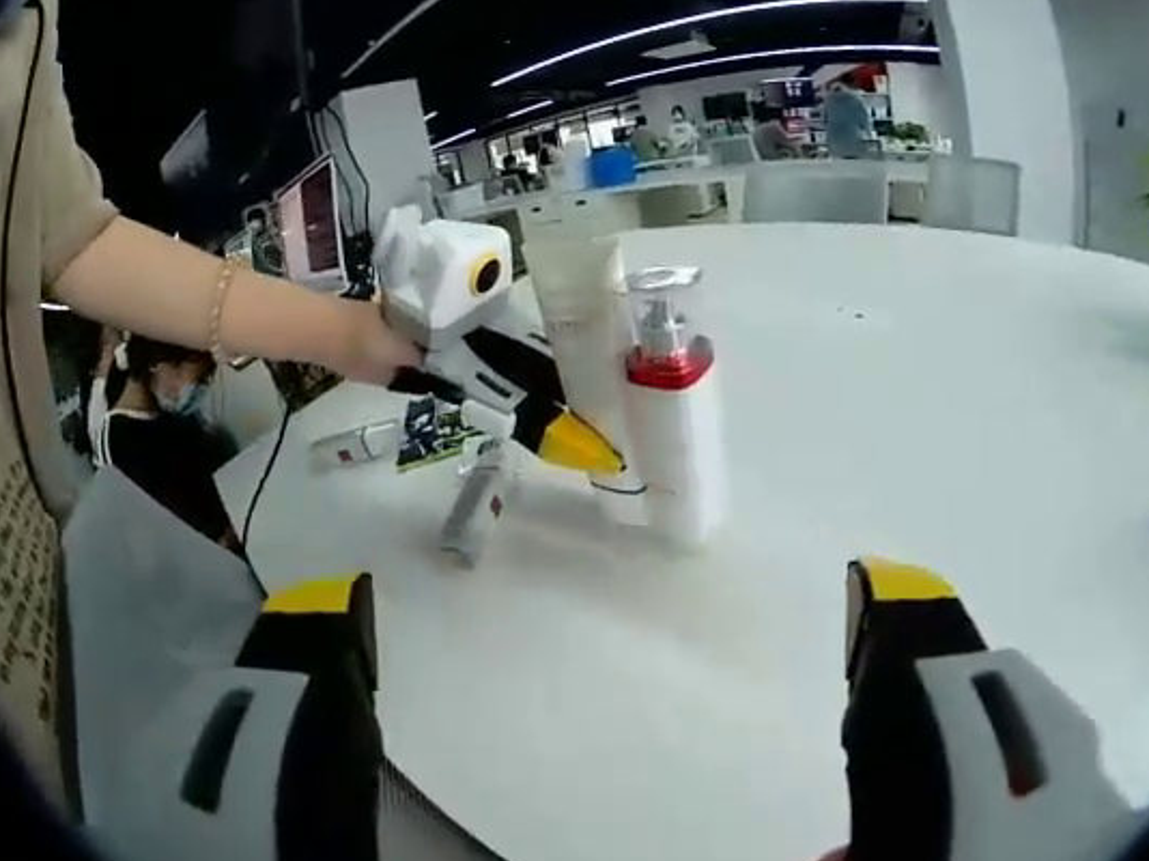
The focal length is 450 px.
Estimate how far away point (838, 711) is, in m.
0.15
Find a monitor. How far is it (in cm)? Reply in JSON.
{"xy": [308, 203], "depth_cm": 67.5}
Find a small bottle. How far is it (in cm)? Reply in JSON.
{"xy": [672, 373], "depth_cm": 20.6}
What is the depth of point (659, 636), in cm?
21.3
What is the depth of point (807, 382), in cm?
39.9
